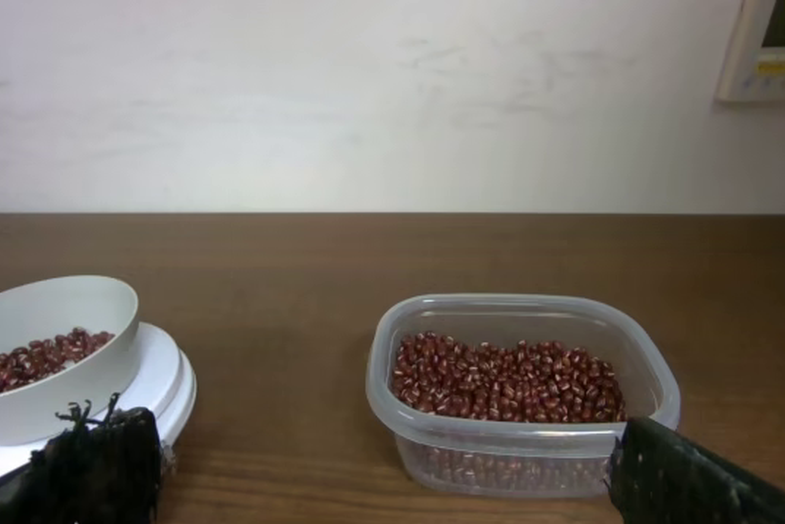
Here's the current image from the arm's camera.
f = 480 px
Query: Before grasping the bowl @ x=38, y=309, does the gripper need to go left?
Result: yep
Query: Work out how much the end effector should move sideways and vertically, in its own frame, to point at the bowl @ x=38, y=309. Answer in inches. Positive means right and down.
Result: -9.7, 3.6
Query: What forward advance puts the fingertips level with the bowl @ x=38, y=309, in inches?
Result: 8.2
